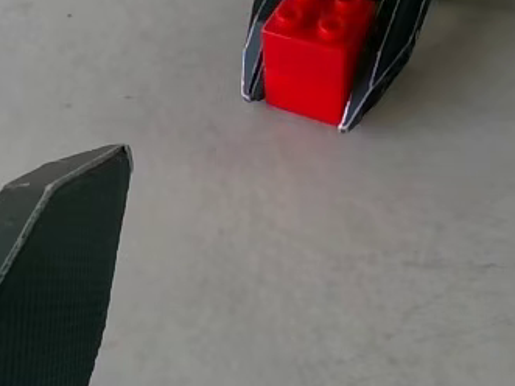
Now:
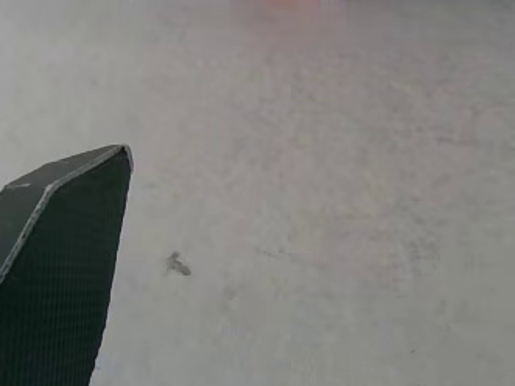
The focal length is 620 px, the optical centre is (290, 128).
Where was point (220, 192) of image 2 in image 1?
[186, 347]
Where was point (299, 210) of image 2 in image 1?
[271, 361]
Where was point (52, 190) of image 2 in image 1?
on the gripper
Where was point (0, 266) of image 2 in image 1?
on the gripper
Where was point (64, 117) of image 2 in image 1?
hidden
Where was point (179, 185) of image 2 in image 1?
[143, 343]
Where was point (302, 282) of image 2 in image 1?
out of view
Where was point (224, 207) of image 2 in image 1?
[193, 365]
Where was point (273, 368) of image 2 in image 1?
out of view
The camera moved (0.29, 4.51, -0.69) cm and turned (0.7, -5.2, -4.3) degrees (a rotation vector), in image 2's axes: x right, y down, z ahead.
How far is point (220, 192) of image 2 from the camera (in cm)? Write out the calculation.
Match in image 1: (186, 347)
Lens distortion: small
Corrected for the turn = (186, 347) rotated by (-0.7, 5.2, 4.3) degrees = (227, 347)
Parallax in y = 347 − 192 = 155 px
Pixels from centre = 347 − 128 = 219 px
Depth = (focal length × move down − pixels from centre × move ahead) / parallax = (620 × 4.51 − 219 × (-0.69)) / 155 = (2796.2 − (-151.11)) / 155 = 2947.31 / 155 = 19.0 cm
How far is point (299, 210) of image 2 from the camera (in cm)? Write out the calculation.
Match in image 1: (271, 361)
Lens distortion: small
Corrected for the turn = (271, 361) rotated by (-0.7, 5.2, 4.3) degrees = (310, 370)
Parallax in y = 370 − 210 = 160 px
Pixels from centre = 370 − 128 = 242 px
Depth = (focal length × move down − pixels from centre × move ahead) / parallax = (620 × 4.51 − 242 × (-0.69)) / 160 = (2796.2 − (-166.98)) / 160 = 2963.18 / 160 = 18.5 cm
